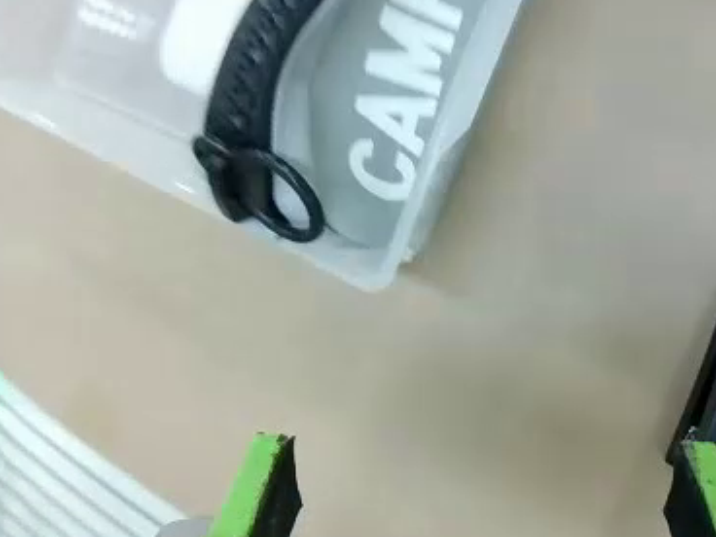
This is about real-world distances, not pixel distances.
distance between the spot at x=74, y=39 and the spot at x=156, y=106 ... 87 mm
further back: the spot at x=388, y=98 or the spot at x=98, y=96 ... the spot at x=98, y=96
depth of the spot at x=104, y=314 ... 405 mm
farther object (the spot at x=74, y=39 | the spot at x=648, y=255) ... the spot at x=74, y=39
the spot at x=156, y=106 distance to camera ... 384 mm
